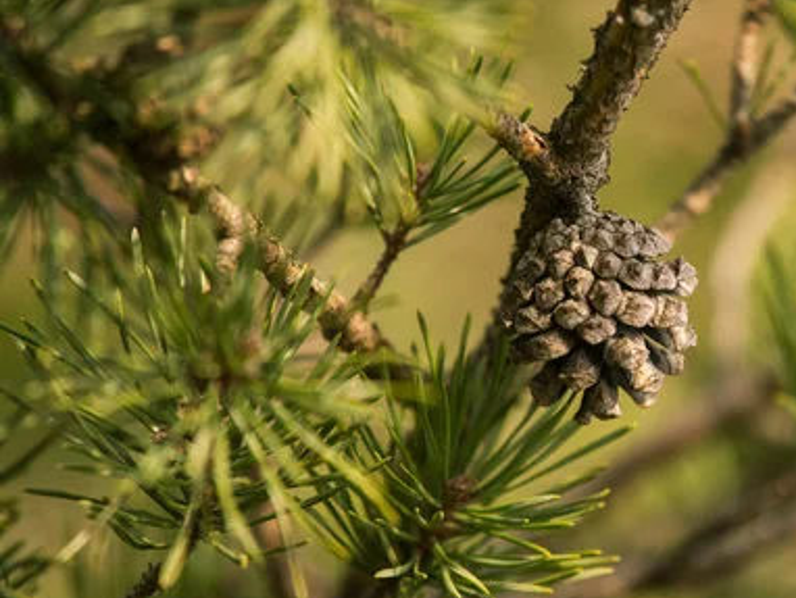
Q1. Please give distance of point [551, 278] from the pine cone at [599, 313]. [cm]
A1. 1.1 cm

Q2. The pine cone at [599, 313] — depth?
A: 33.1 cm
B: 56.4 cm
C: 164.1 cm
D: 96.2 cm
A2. A

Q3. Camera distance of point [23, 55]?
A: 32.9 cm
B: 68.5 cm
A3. A

